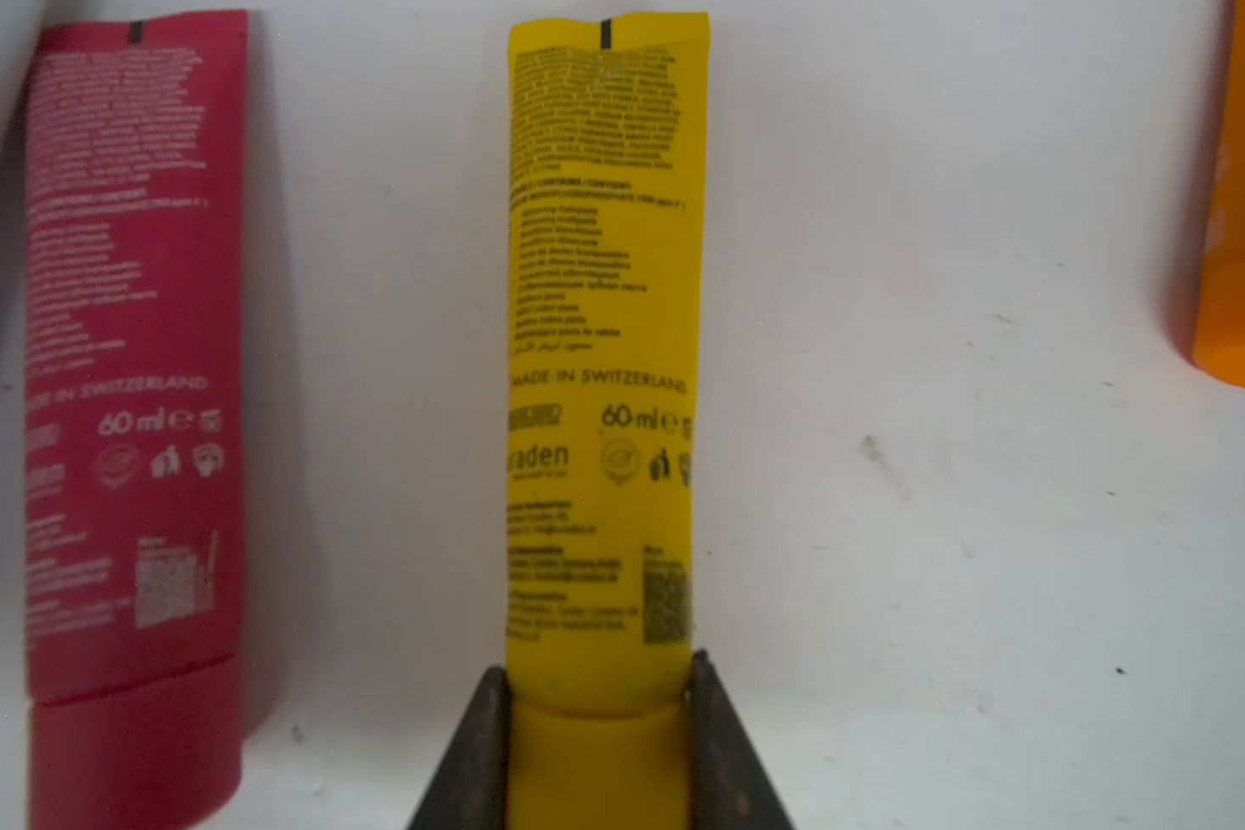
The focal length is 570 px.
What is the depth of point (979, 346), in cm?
14.9
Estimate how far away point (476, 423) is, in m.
0.129
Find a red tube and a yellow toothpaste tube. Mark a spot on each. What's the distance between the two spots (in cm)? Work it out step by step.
Red tube: at (128, 413), depth ≈ 9.9 cm
Yellow toothpaste tube: at (602, 359), depth ≈ 9.2 cm
Gap in the image plane ≈ 8.2 cm
Depth gap = 9.9 − 9.2 = 0.7 cm
Distance = √(gap in the image plane² + depth gap²) = √(8.2² + 0.7²) = 8.2 cm
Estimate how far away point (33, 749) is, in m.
0.090
